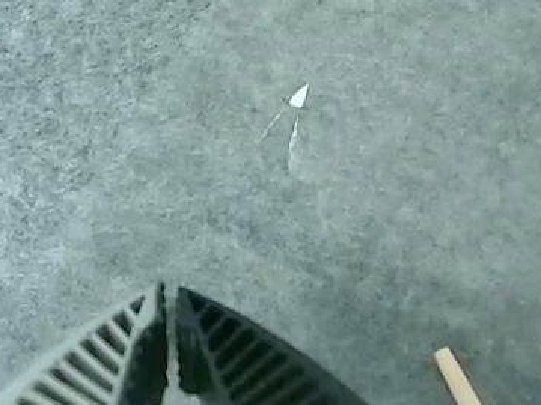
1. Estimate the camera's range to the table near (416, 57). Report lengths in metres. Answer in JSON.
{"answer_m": 0.200}
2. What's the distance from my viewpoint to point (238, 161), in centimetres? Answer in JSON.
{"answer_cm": 19.2}
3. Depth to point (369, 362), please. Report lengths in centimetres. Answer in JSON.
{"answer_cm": 17.4}
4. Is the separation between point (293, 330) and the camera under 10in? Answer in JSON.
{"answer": true}
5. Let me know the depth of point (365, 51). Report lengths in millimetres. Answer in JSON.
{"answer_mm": 201}
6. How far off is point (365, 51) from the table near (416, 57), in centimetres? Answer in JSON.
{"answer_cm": 1.5}
